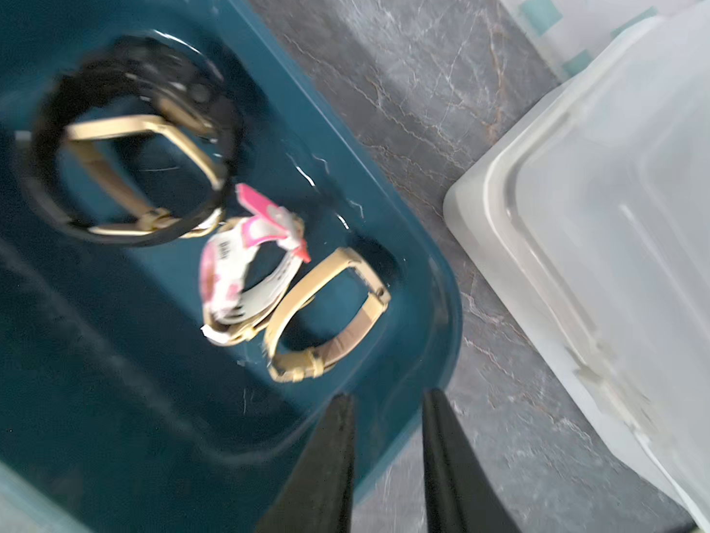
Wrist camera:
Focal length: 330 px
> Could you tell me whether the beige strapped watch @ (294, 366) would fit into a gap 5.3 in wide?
Yes
